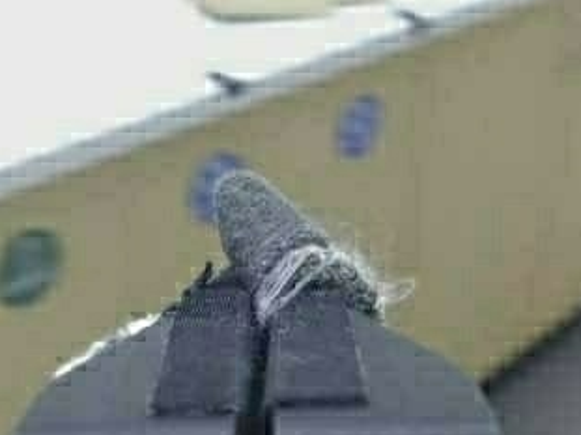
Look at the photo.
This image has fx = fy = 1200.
(1) Given the surface at (327, 0) and the surface at (495, 301), return the one closer to the camera.
Solution: The surface at (327, 0).
(2) Given the surface at (453, 122) and the surface at (297, 112), return the one closer to the camera.
Solution: The surface at (297, 112).
(3) If you stretched a string from the surface at (453, 122) straight to the surface at (333, 111), how long would it be?
Solution: 0.31 meters.
(4) Give the depth of the surface at (124, 36) relative to the camera.
Solution: 1.47 meters.
(5) Depth estimate for the surface at (348, 183), please.
Solution: 1.64 meters.
(6) For this image, determine the depth of the surface at (333, 111).
Solution: 1.56 meters.
